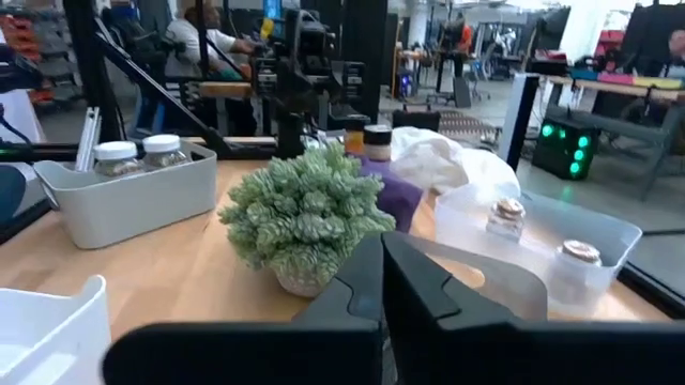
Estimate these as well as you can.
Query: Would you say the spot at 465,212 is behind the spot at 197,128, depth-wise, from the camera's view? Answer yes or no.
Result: no
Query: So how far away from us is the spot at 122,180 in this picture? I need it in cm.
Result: 40.6
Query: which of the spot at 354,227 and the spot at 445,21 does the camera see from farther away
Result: spot at 445,21
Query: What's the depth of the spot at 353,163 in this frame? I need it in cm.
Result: 33.4
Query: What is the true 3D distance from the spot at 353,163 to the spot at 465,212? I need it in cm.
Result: 22.9
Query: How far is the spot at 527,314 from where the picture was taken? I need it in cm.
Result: 23.2
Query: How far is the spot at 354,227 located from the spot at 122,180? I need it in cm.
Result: 29.5
